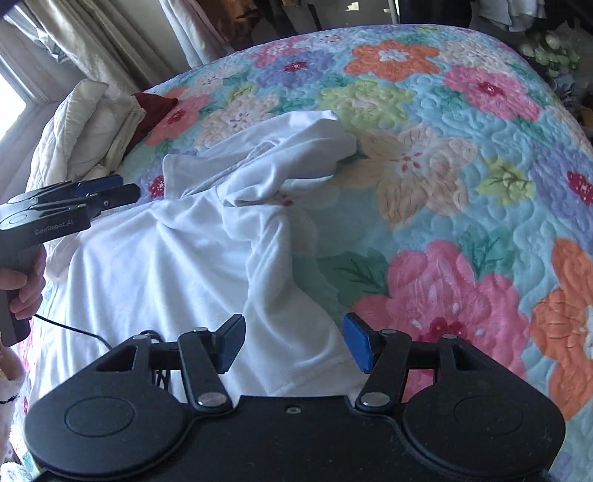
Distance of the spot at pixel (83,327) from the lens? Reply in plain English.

Approximately 301 mm.

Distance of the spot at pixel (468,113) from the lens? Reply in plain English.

Approximately 261 mm.

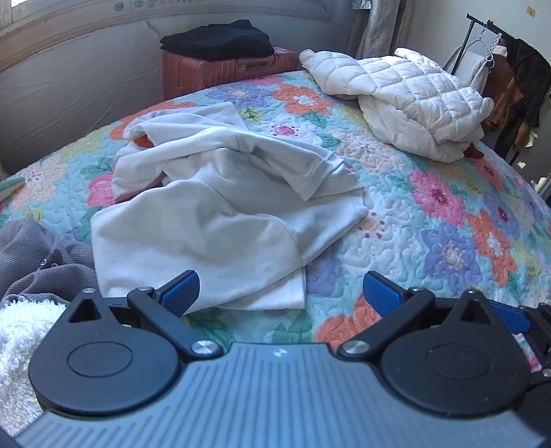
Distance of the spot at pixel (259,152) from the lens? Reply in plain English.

Approximately 354 mm.

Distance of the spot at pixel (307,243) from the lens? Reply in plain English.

Approximately 331 mm.

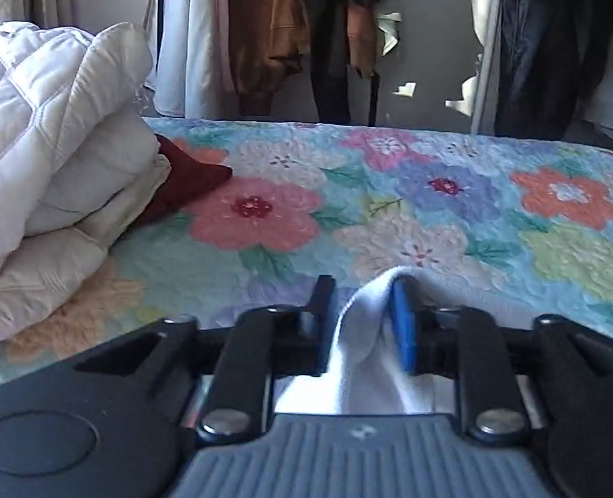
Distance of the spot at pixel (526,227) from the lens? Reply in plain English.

Approximately 520 mm.

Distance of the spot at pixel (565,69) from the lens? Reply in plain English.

Approximately 933 mm.

